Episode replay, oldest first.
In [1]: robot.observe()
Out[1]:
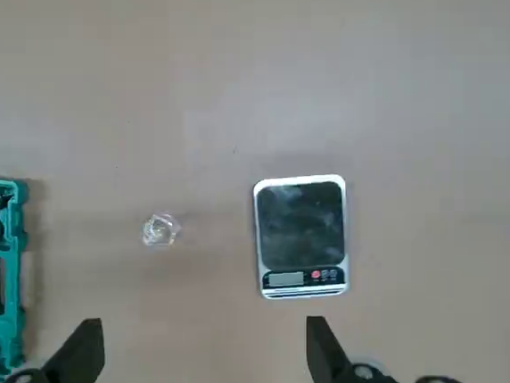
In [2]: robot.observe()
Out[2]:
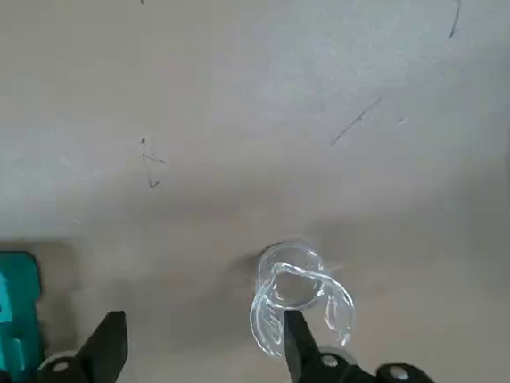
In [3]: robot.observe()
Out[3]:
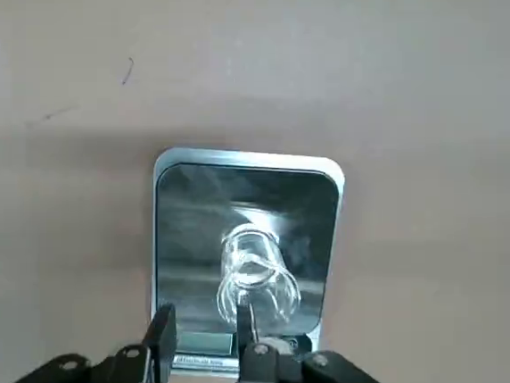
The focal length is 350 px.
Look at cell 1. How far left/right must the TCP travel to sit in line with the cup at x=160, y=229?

0.107 meters left.

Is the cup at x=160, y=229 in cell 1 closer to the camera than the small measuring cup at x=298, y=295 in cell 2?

No.

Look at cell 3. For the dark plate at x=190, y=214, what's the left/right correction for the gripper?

0.020 meters left.

